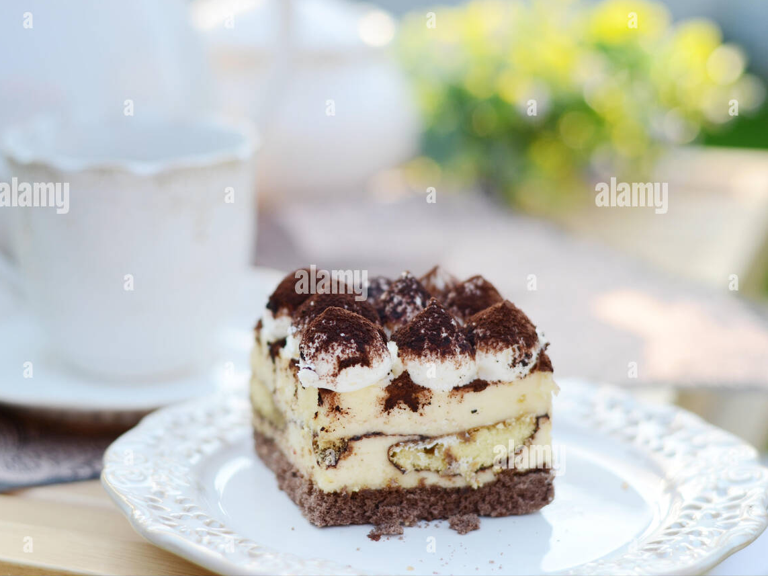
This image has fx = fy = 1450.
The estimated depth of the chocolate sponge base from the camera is 40.9 centimeters.
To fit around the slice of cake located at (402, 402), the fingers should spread 7.7 centimeters.
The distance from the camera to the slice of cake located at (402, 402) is 40.2 centimeters.
